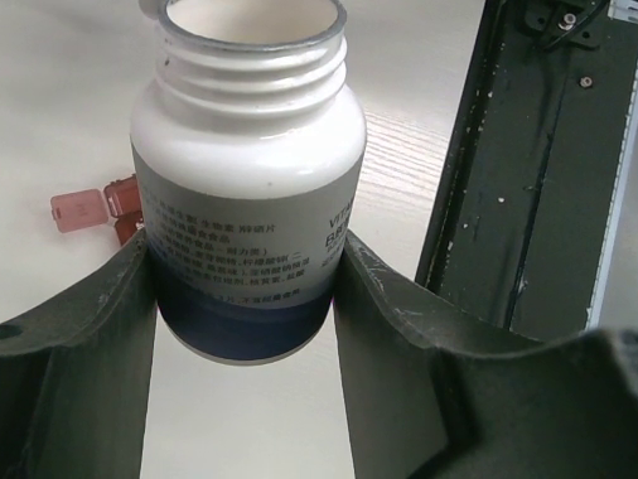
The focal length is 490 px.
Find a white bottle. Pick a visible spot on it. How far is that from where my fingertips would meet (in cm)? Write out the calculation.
Where the fingertips would meet: at (251, 239), depth ≈ 14.9 cm
White bottle: at (249, 125), depth ≈ 9.1 cm
Forward = object depth − fingertip depth = 9.1 − 14.9 = -5.8 cm
Right of the fingertips ≈ 0.0 cm
Down from the fingertips ≈ -2.8 cm
Total distance = √(forward² + right² + down²) = √((-5.8)² + 0.0² + (-2.8)²) = 6.4 cm
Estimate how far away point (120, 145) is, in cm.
40.8
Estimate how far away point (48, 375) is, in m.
0.065
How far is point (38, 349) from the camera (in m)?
0.065
